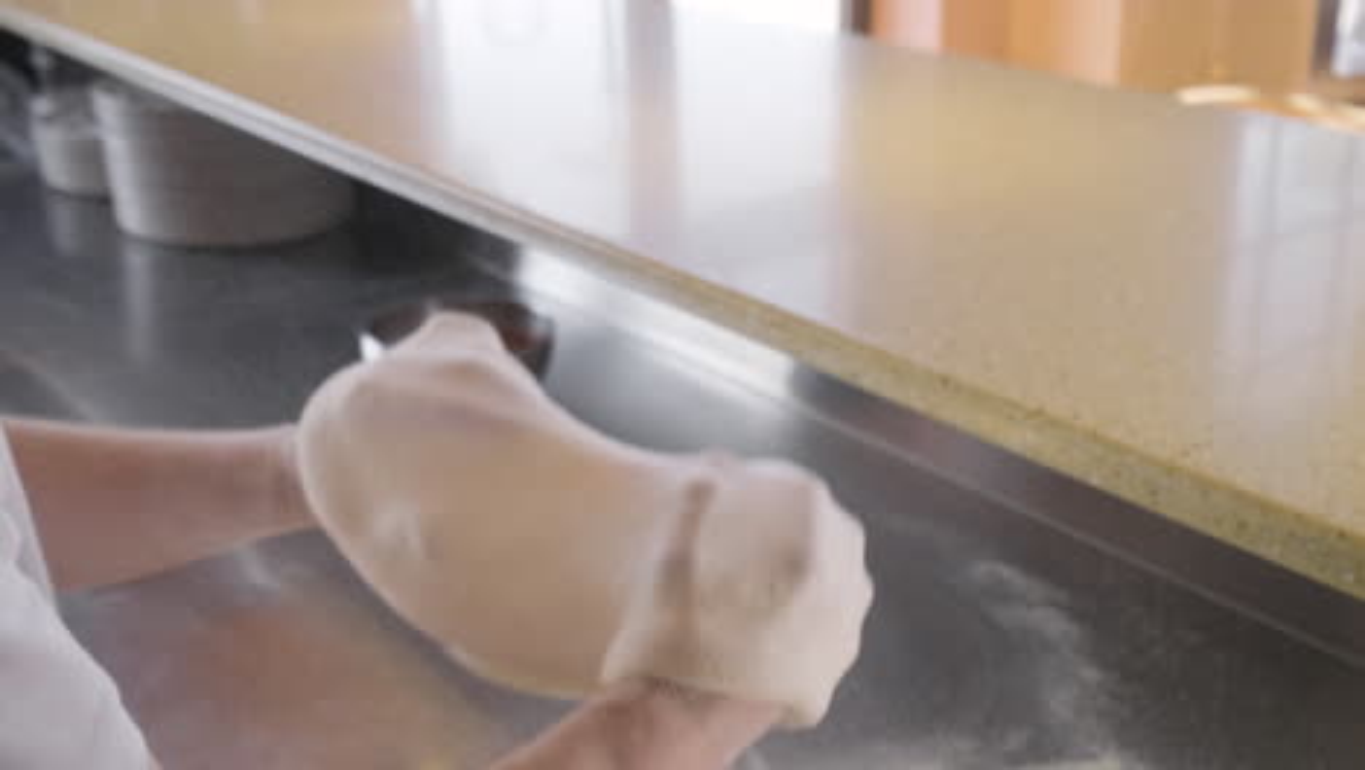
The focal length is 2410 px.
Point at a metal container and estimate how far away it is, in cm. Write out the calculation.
Location: (208, 176)
Edge pixels: (100, 129), (339, 223)
Size in pixels = √((339 − 100)² + (223 − 129)²) = 257 px
Physical size ≈ 23.4 cm
Distance = focal length × physical size / size in pixels = 2410 × 23.4 / 257 = 219.4 cm
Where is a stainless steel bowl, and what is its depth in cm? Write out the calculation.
Location: (494, 310)
Edge pixels: (366, 325), (552, 331)
Size in pixels = √((552 − 366)² + (331 − 325)²) = 186 px
Physical size ≈ 14.3 cm
Distance = focal length × physical size / size in pixels = 2410 × 14.3 / 186 = 185.3 cm
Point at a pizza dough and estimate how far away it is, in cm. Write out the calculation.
Location: (578, 532)
Edge pixels: (304, 427), (853, 643)
Size in pixels = √((853 − 304)² + (643 − 427)²) = 590 px
Physical size ≈ 31.9 cm
Distance = focal length × physical size / size in pixels = 2410 × 31.9 / 590 = 130.3 cm
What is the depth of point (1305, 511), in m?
1.222
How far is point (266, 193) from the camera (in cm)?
219.7
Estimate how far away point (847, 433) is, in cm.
175.8
